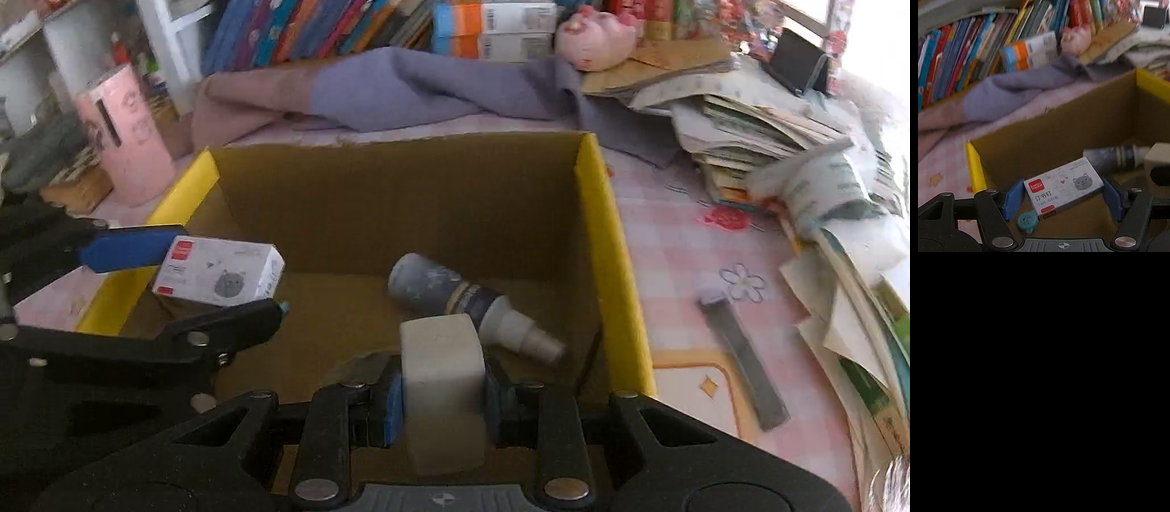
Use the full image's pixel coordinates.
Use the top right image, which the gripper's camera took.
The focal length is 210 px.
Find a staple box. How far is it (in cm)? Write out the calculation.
Pixel: (1064, 193)
Endpoints: (1030, 201), (1097, 173)
Size in the image = sqrt((1097 - 1030)^2 + (201 - 173)^2) = 73 px
Real size: about 5.0 cm
Depth = focal length * real size / size in the image = 210 * 5.0 / 73 = 14.4 cm
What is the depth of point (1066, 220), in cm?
24.5
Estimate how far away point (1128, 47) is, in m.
0.443
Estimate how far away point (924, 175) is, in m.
0.351
